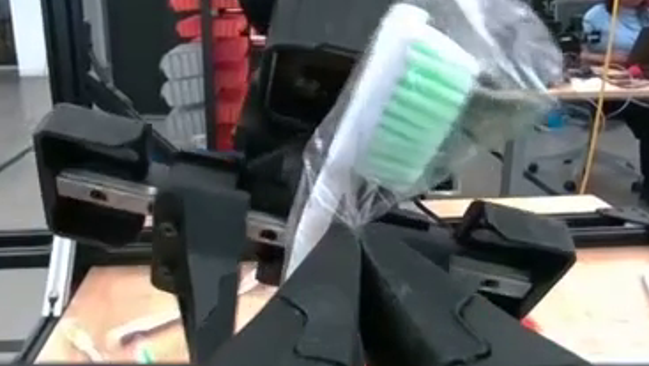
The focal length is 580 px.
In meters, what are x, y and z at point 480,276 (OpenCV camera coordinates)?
(0.052, 0.031, 0.197)

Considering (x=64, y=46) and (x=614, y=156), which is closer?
(x=64, y=46)

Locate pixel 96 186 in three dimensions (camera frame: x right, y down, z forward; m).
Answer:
(-0.078, 0.001, 0.191)

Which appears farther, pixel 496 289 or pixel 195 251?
pixel 496 289

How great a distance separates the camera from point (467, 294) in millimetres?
76

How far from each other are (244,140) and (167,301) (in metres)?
0.47

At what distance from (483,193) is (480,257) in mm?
3109

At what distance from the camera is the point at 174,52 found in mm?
2667

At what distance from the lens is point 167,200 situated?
176mm

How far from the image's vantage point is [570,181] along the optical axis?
345.2cm

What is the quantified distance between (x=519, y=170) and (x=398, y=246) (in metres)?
2.90

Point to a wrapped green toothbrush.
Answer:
(423,101)

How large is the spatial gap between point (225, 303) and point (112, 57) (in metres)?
4.75

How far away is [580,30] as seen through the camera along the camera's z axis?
9.263 feet

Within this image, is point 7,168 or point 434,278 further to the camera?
point 7,168

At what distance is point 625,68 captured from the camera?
263.5cm

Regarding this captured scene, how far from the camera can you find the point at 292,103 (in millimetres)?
189

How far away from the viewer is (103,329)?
56.7 cm
